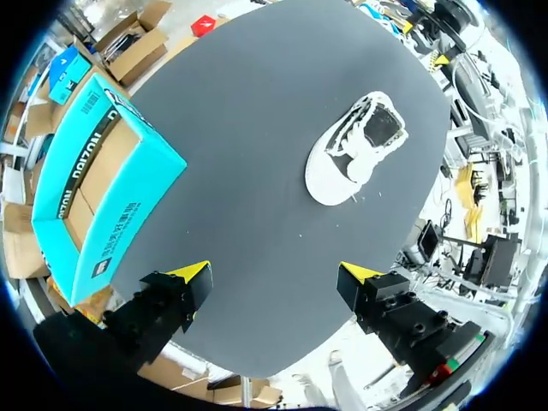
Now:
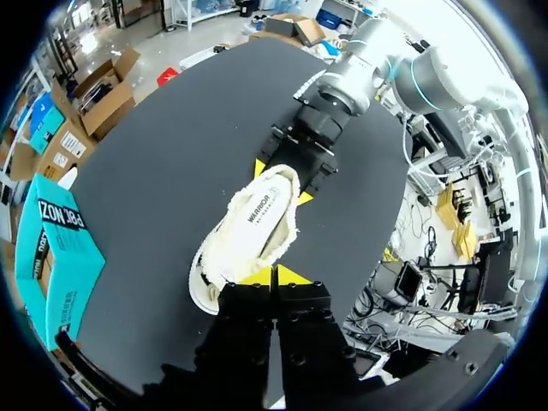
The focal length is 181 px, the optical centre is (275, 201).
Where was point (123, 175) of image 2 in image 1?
[217, 80]
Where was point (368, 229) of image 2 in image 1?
[425, 163]
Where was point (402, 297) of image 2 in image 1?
[421, 254]
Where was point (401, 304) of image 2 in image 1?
[418, 262]
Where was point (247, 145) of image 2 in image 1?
[343, 75]
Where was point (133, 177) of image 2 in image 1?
[231, 81]
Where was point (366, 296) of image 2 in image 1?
hidden
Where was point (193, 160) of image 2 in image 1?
[299, 75]
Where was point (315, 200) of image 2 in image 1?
hidden
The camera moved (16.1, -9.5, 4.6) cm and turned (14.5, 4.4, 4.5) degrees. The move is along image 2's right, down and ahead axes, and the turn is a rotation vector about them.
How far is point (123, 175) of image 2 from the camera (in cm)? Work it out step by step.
Same point in image 1: (217, 80)
Lens distortion: too large to triangulate
Depth: about 27.2 cm
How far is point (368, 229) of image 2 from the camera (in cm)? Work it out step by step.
Same point in image 1: (425, 163)
Lens distortion: too large to triangulate
Depth: about 34.8 cm
